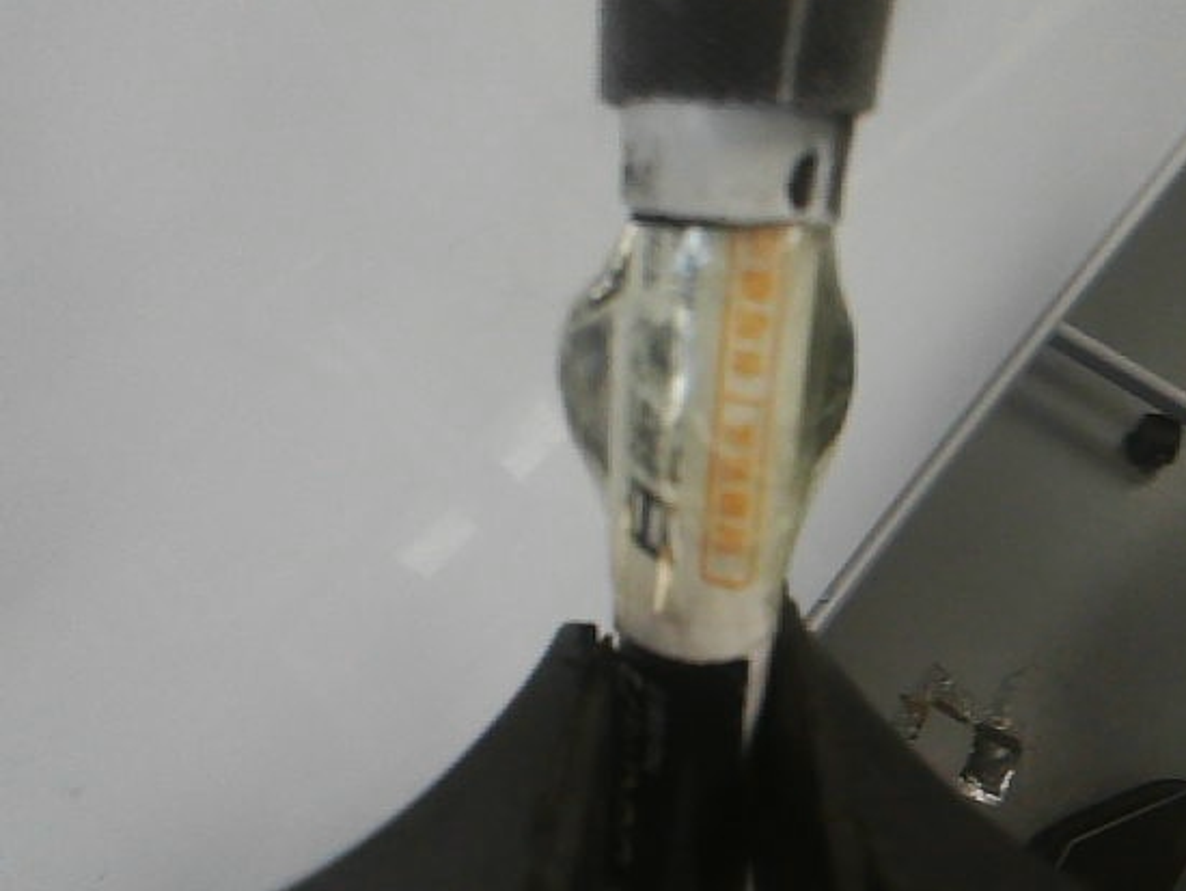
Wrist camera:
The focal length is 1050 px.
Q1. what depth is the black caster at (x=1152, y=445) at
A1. 1269 mm

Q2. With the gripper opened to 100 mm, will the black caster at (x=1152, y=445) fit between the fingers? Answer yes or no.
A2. Yes

